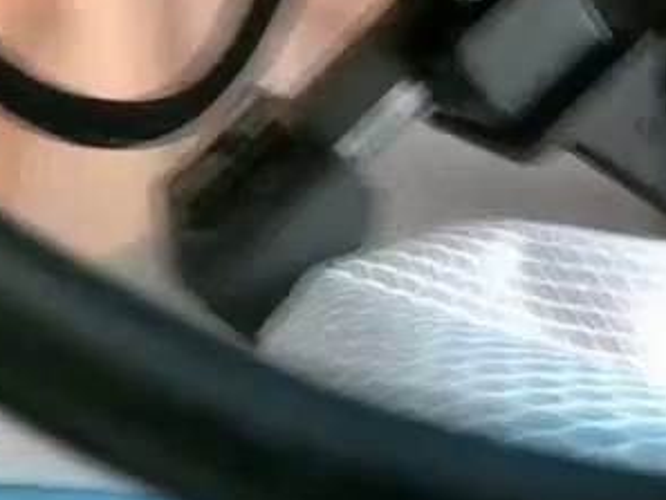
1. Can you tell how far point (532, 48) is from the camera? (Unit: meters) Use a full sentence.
The depth of point (532, 48) is 0.132 meters.
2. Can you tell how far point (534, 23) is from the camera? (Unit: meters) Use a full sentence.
The depth of point (534, 23) is 0.130 meters.
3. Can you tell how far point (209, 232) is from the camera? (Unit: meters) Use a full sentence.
The depth of point (209, 232) is 0.129 meters.
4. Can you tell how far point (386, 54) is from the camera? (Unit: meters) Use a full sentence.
The depth of point (386, 54) is 0.130 meters.
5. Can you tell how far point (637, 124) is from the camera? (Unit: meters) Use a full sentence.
The depth of point (637, 124) is 0.150 meters.
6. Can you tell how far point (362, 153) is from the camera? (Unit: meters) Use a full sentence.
The depth of point (362, 153) is 0.129 meters.
